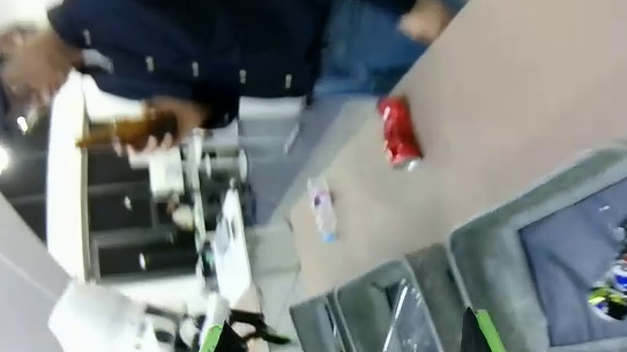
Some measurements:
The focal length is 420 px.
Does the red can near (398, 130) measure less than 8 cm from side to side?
Yes
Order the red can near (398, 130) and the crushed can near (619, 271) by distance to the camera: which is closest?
The crushed can is closer to the camera.
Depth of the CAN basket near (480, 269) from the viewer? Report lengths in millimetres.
The camera is 523 mm from the CAN basket near (480, 269).
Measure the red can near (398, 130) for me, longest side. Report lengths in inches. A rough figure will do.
Roughly 5 in at its longest.
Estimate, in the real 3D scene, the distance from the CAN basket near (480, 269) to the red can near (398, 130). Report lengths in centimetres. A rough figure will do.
30 cm
